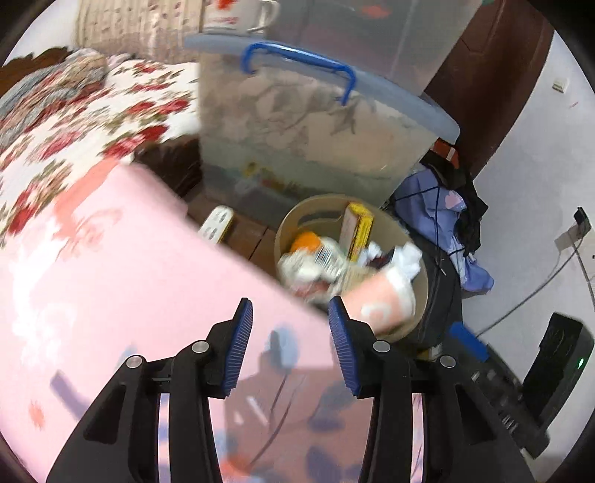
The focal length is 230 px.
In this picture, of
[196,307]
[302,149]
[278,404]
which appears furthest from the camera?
[302,149]

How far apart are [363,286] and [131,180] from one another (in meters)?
0.323

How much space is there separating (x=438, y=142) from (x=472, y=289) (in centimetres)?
66.2

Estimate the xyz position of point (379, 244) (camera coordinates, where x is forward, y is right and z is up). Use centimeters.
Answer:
(35.3, 14.2, 0.9)

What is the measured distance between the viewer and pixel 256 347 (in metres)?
0.169

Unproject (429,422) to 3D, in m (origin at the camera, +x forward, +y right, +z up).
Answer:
(0.048, 0.044, -0.056)

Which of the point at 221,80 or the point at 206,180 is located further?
the point at 206,180

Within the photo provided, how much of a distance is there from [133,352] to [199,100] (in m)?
0.402

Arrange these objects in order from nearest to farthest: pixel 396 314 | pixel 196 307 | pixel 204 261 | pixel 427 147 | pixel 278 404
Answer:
1. pixel 278 404
2. pixel 196 307
3. pixel 204 261
4. pixel 396 314
5. pixel 427 147

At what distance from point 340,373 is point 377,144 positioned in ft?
0.965

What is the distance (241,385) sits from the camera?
149mm

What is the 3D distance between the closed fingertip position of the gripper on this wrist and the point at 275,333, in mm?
61

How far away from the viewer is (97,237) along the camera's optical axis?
18.8 centimetres

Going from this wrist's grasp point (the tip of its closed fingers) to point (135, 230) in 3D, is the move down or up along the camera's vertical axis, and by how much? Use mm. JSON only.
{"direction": "up", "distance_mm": 56}

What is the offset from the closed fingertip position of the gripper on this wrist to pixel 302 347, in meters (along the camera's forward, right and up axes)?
(0.046, 0.009, -0.046)

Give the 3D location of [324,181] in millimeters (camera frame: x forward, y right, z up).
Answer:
(373, 55, 117)

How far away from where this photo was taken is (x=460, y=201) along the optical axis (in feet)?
1.872

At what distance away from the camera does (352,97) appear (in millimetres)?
244

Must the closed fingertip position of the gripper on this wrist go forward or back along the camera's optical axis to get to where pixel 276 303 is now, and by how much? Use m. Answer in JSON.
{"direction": "forward", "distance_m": 0.063}

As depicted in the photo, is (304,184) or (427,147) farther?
(304,184)

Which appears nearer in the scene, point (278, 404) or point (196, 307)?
point (278, 404)

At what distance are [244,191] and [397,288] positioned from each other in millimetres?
365

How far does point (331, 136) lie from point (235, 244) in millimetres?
305

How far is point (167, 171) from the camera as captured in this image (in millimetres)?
414

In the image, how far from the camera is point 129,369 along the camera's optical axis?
0.057 m

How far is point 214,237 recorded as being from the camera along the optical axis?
17.95 inches

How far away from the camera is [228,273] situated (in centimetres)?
20.0
